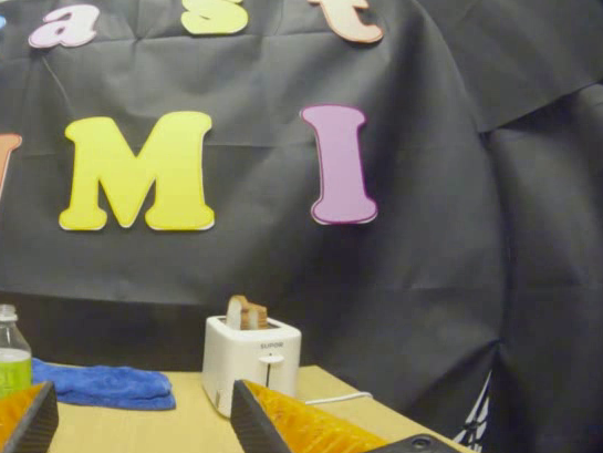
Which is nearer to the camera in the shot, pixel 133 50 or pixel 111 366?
pixel 111 366

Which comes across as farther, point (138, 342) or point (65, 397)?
point (138, 342)

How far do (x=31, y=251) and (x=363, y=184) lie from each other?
0.717 metres

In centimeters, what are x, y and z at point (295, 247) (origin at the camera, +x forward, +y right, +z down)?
(69.5, -1.0, 4.3)

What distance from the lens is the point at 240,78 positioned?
30.91 inches

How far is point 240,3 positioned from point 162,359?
1.063 m

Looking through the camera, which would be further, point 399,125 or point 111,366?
point 399,125

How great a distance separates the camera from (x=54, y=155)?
2.247 ft

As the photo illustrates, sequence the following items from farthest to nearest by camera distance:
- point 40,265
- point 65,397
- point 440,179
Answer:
point 440,179 → point 40,265 → point 65,397

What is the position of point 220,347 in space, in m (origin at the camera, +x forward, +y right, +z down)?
(0.488, -0.106, 0.194)

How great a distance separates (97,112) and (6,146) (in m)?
0.265

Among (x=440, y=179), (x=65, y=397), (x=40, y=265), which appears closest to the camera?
(x=65, y=397)

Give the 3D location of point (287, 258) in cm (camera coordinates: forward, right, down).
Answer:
(69.2, -2.6, 6.7)

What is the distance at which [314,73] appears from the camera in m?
0.791

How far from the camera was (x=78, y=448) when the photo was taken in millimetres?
284

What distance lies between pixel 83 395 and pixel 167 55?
0.876m

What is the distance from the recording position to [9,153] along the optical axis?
66.3 cm

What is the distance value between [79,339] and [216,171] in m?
0.487

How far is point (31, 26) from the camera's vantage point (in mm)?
795

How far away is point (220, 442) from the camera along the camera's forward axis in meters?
0.374

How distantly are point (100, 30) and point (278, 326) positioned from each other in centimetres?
99.9

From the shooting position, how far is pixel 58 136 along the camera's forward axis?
701 mm

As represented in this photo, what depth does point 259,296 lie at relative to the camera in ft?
2.237
